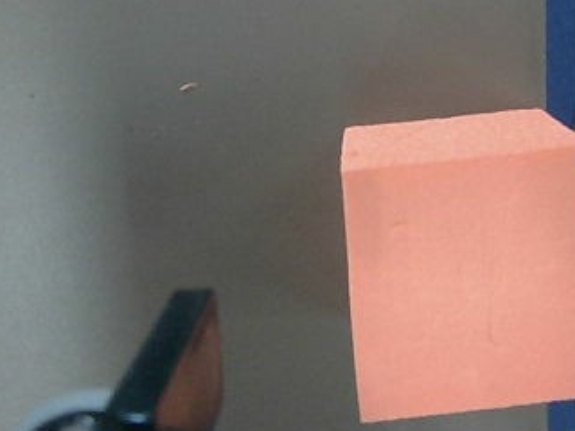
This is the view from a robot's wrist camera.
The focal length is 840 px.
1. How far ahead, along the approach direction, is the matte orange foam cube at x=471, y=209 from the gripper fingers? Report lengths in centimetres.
3.8
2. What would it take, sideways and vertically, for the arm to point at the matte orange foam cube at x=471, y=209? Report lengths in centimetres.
0.2 right; 0.7 up
